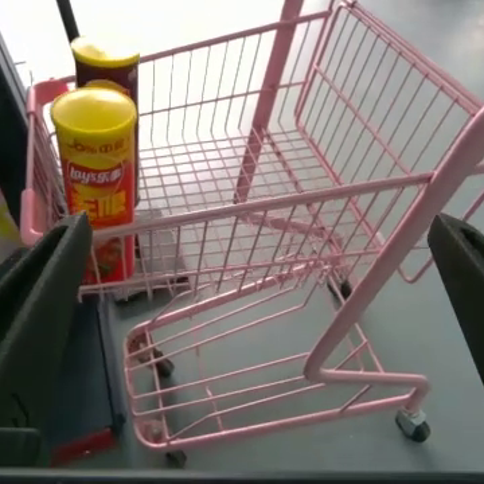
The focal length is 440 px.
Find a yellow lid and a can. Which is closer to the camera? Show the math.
Yellow lid: pixel (101, 54), depth ≈ 43.5 cm
Can: pixel (93, 112), depth ≈ 34.9 cm
Comparison: 34.9 < 43.5
Answer: can
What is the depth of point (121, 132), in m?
0.352
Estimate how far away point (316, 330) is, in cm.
114.0
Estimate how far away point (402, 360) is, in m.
1.067
